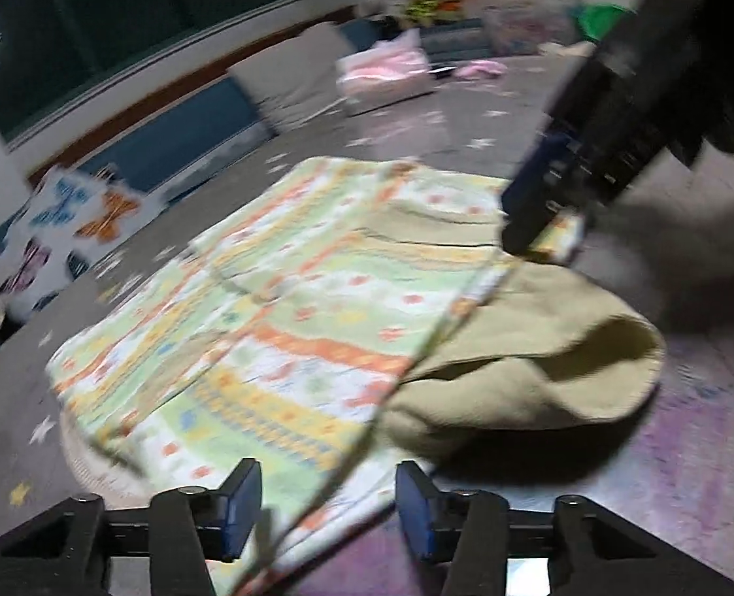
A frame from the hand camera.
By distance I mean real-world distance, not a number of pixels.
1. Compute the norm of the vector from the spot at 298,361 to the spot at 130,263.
About 35.2 cm.
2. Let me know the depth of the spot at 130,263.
About 49.1 cm.
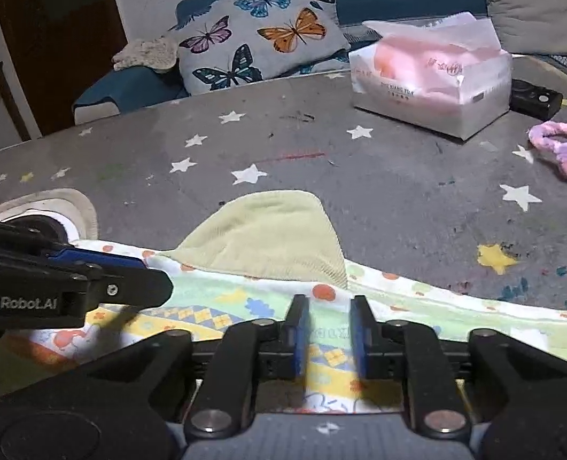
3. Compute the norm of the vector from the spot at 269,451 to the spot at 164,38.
About 170.1 cm.
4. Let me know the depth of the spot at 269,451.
About 5.2 cm.
